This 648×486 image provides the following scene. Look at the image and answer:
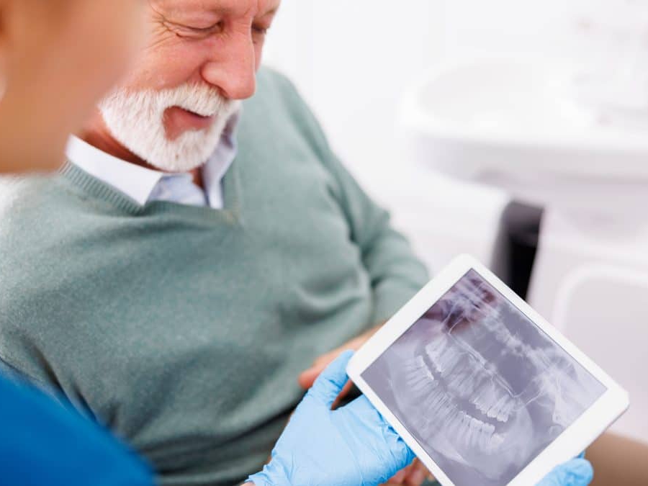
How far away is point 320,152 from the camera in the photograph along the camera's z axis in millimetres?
1129

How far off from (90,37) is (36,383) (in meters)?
0.46

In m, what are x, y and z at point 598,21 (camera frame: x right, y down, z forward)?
(0.55, -0.44, 1.32)

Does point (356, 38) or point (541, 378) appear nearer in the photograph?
point (541, 378)

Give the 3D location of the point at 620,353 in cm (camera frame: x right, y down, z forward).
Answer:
(55, 20, 123)

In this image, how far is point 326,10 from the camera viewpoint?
1.68 meters

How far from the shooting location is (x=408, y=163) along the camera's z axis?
1800mm

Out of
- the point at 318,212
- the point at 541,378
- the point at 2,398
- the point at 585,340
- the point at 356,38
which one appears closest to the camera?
the point at 2,398

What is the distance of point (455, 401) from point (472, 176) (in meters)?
0.55

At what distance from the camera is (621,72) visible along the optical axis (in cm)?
129

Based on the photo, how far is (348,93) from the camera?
5.83 feet

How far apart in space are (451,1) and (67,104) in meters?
1.27

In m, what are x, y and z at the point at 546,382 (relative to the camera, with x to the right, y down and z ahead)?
(0.22, 0.14, 0.66)

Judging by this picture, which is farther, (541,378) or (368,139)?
(368,139)

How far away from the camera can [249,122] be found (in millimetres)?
1013

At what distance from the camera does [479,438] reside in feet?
2.18

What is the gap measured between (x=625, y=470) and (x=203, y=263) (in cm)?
63

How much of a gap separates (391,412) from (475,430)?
0.30ft

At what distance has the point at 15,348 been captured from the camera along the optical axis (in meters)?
0.69

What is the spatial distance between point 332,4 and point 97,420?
1251 millimetres

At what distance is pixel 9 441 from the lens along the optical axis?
1.15ft

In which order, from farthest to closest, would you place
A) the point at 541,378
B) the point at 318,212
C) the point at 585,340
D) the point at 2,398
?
the point at 585,340 → the point at 318,212 → the point at 541,378 → the point at 2,398

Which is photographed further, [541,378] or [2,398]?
[541,378]
